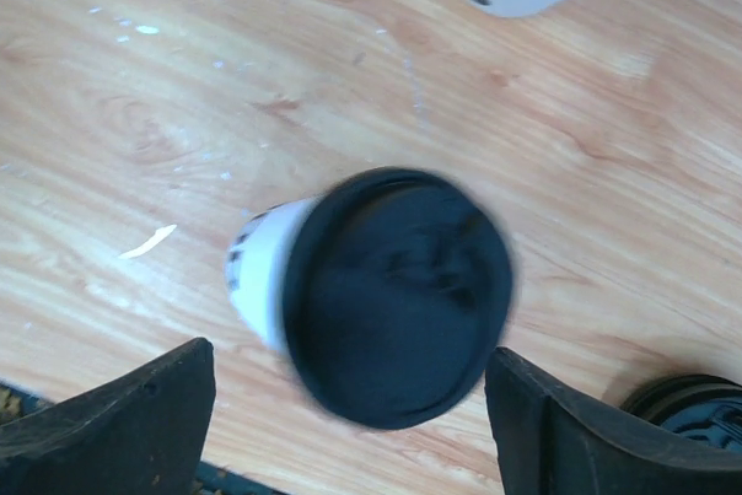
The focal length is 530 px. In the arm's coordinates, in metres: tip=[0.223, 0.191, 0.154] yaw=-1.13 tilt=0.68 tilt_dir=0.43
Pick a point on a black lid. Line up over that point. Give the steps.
Black lid: at (398, 273)
Going straight down, the gripper lands at: (350, 338)
Offset right in the image ≈ 0.014 m
Offset up in the image ≈ 0.019 m
Image right, in the arm's axes = (cos(yaw), sin(yaw)) = (cos(-1.13), sin(-1.13)) = (0.427, -0.904)
Image up, in the arm's axes = (-sin(yaw), cos(yaw)) = (0.904, 0.427)
Move = offset right × image right + offset up × image up = 0.014 × (0.427, -0.904) + 0.019 × (0.904, 0.427) = (0.023, -0.005) m
Target = tip + move = (0.223, 0.191) + (0.023, -0.005) = (0.246, 0.186) m
Distance to move = √(0.023² + (-0.005)²) = 0.024 m
Lined up to begin with (within 0.02 m)? 0.024 ≥ 0.02, so no
